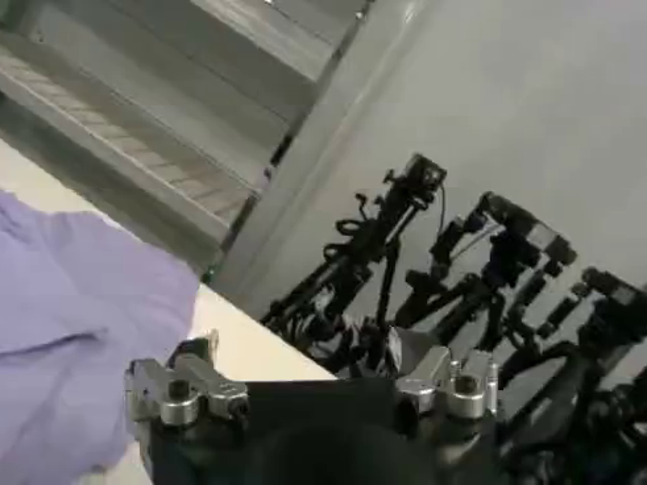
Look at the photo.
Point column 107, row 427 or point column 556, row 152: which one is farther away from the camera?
It's point column 556, row 152.
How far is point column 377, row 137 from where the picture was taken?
The depth is 1.309m.
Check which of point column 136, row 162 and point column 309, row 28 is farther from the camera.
Looks like point column 309, row 28.
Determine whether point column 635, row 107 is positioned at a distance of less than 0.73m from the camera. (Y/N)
N
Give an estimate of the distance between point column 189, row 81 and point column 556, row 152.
Estimated: 1.073m.
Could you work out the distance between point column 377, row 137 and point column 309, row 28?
About 0.356m, straight-line.
